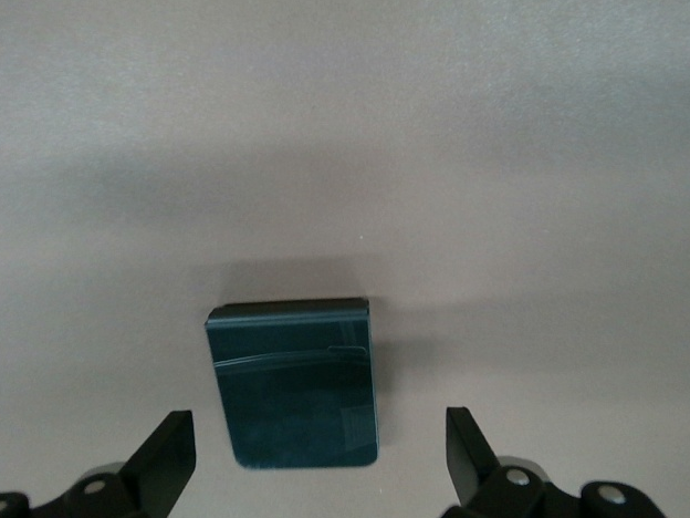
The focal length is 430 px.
Prompt: Find the depth of pixel (x=145, y=204). No need to be exact.
Response: 18 cm

Prompt: The black phone located at (x=294, y=375) — depth? No need to be exact.
Response: 18 cm

Prompt: In this picture, how far from the camera is pixel (x=425, y=369)? No need to be exact.
Response: 20 cm

Prompt: Judging from the image, how far is pixel (x=37, y=87) from pixel (x=363, y=310)? No need to be exact.
Response: 16 cm

Prompt: Need depth of pixel (x=237, y=439) from the camera. No need to be exact.
Response: 20 cm

Prompt: how far is the black phone located at (x=294, y=375) from pixel (x=145, y=204) in real life
No need to be exact.
Response: 10 cm

Prompt: Please report the distance between the lens and pixel (x=37, y=87). No need to be exact.
Response: 17 cm

Prompt: Could you estimate how far pixel (x=615, y=370) is from the camera? No need to be exact.
Response: 20 cm

